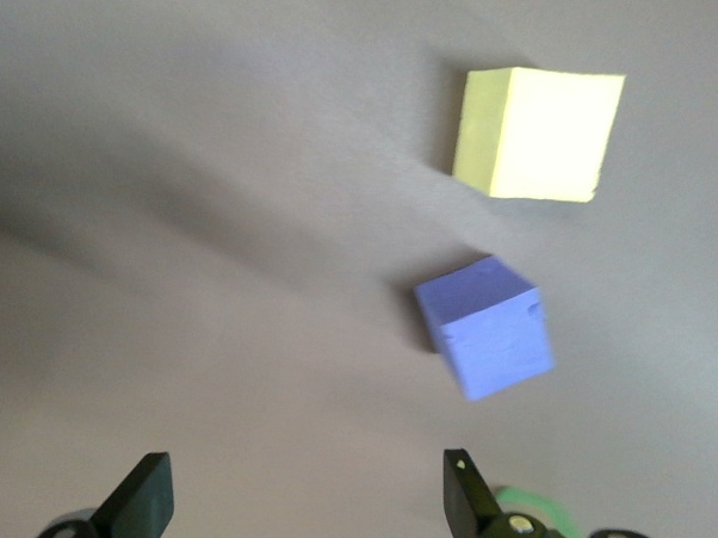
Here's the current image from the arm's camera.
If I'm the end effector, what's the offset to the purple block at (486, 323) from my fingertips in centimeters? Roughly is fine. Digits only. Count right and down and forward as positive.
(+10, -3, +12)
With respect to the gripper, is the yellow block at (539, 133) located on the left or on the right?
right
In the picture from the camera on the wrist, what's the up/down difference between the yellow block at (539, 133) and the gripper's direction line in centimeters? Roughly is fine. Digits only. Positive means down.
-13
Teleop check — nudging the hand 5 cm forward, would it still be short of the yellow block at (539, 133)? (Y/N)
Y.
